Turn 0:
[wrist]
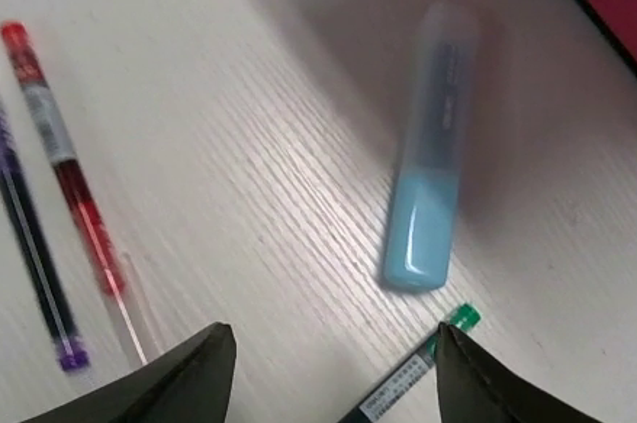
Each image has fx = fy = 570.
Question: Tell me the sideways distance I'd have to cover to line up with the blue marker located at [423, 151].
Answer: 3.1 cm to the right.

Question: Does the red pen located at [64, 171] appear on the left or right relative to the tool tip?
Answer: Left.

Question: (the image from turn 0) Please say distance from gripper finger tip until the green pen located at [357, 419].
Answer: ~7.4 cm.

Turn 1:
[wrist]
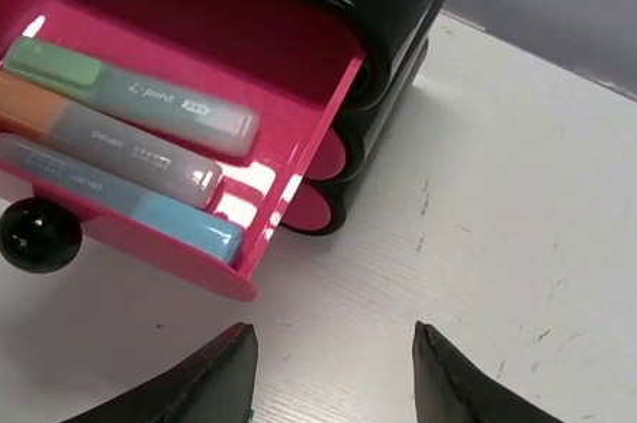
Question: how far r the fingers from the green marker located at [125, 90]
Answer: ~17.7 cm.

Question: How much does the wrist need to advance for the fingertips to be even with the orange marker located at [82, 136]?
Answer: ~12.0 cm.

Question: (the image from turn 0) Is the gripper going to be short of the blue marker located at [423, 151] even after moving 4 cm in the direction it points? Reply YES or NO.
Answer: YES.

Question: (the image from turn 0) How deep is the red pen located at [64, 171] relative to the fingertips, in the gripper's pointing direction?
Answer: ~8.1 cm.

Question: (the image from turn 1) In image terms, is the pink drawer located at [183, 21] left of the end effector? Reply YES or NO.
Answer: YES.

